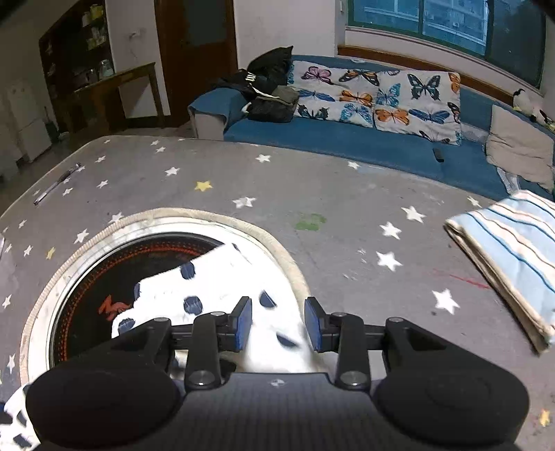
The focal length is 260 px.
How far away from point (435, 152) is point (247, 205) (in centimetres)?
132.7

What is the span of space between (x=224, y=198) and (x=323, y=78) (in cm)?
152.3

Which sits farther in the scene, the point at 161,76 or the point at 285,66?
the point at 161,76

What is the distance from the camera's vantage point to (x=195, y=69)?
199.0cm

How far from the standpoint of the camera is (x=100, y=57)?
6.454 ft

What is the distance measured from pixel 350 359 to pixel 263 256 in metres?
0.189

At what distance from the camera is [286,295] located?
0.218 meters

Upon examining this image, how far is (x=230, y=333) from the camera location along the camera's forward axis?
8.9cm

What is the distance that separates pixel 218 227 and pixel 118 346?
0.223 meters

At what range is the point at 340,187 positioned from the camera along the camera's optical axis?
1.073 feet

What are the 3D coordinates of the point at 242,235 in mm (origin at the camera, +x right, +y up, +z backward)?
(-37, 7, -274)

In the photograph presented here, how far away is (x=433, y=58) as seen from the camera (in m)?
1.468

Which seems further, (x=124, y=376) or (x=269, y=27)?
(x=269, y=27)

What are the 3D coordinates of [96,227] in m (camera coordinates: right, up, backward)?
(-0.248, 0.019, -0.292)

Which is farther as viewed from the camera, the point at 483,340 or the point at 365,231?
the point at 365,231

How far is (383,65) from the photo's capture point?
128.4 cm

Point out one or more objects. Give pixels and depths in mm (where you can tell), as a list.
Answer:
- folded blue-and-white striped cloth (513, 263)
- dotted garment (215, 288)
- pen (57, 183)
- blue sofa (347, 138): 1197 mm

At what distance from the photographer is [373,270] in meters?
0.231
